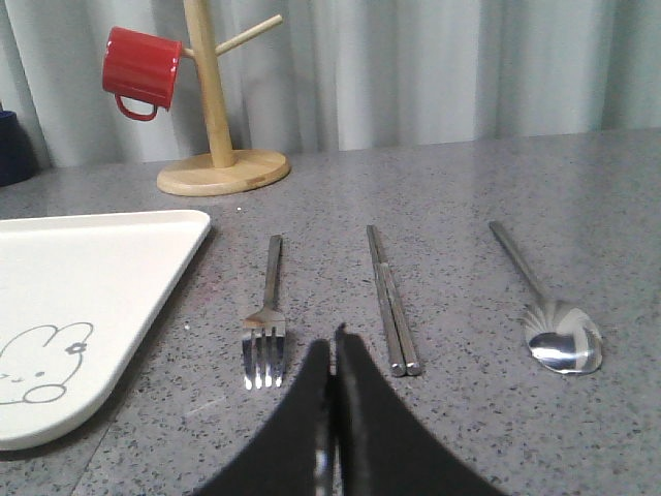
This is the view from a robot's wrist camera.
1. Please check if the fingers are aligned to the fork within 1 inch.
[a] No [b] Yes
[a] No
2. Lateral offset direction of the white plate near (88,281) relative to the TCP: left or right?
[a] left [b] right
[a] left
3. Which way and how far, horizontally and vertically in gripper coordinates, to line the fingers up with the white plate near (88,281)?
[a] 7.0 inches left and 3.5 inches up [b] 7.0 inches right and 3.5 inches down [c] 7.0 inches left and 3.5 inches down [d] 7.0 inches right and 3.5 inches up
[c] 7.0 inches left and 3.5 inches down
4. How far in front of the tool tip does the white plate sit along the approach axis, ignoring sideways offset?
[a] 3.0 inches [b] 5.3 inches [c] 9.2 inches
[c] 9.2 inches
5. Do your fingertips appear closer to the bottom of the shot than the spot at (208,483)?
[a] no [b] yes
[a] no
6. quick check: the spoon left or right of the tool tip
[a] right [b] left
[a] right
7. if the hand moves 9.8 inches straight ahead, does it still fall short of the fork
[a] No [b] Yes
[a] No
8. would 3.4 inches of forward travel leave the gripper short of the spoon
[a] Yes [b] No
[a] Yes
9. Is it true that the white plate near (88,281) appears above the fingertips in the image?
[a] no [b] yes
[b] yes
